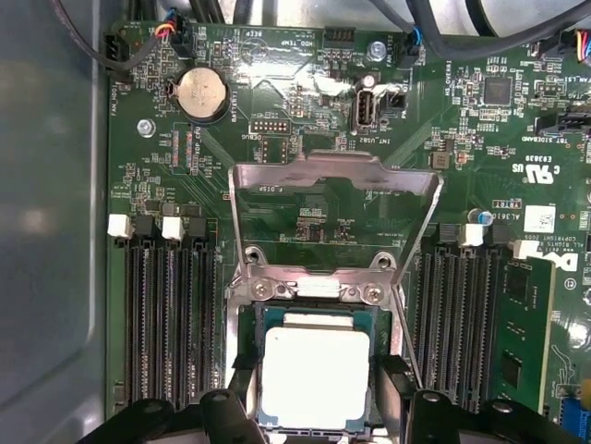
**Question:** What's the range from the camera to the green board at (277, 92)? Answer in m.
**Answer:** 0.153 m.

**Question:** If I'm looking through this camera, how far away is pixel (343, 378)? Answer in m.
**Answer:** 0.148 m.

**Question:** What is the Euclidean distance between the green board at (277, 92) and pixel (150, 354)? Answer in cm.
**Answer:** 12.5 cm.

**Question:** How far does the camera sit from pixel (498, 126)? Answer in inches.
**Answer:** 6.1 in.

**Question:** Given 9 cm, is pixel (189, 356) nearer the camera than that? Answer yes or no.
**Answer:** No.

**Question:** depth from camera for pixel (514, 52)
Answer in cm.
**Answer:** 15.2 cm.

